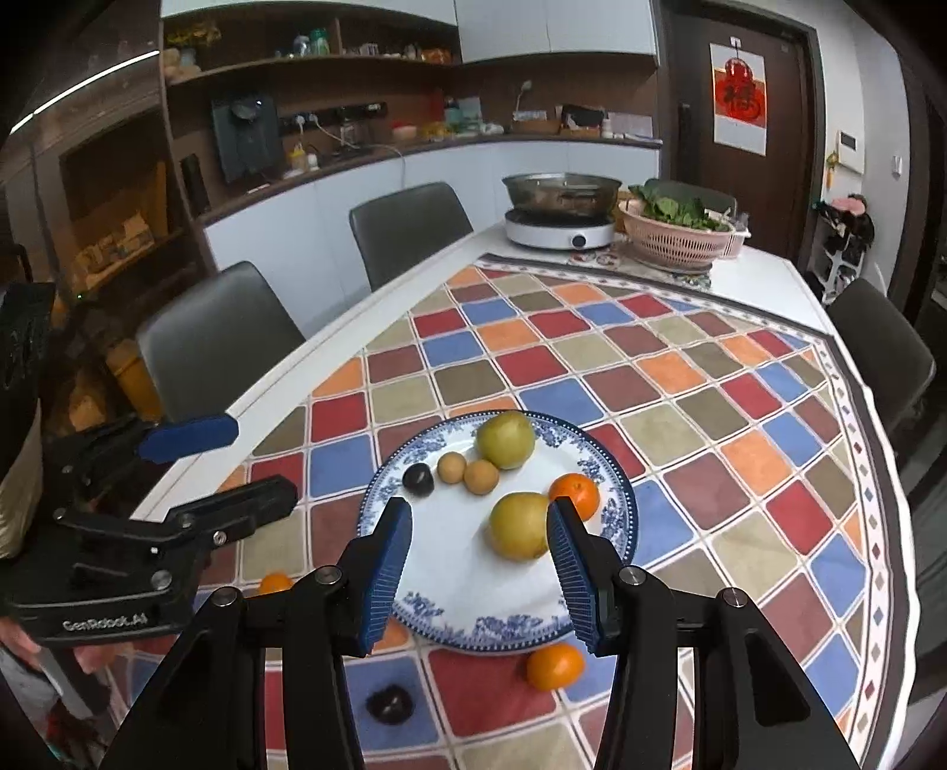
### quick depth q: does the blue-and-white plate seen at (465,597) need to go farther from the cam or closer to the cam to get to the metal pan seen at (534,193)?
farther

### Does the yellow-green fruit seen at (504,439) have a width above 2 centimetres? Write 1 for yes and 0 for no.
1

### In image coordinates, must the yellow-green fruit seen at (504,439) move up or down to reach the metal pan seen at (534,193)?
up

### So to get the orange seen at (583,485) to the metal pan seen at (534,193), are we moving it closer to the camera or farther from the camera?
farther

### Looking at the picture, is the yellow-green fruit seen at (504,439) down or up from the blue-and-white plate seen at (465,597)? Just say which.
up

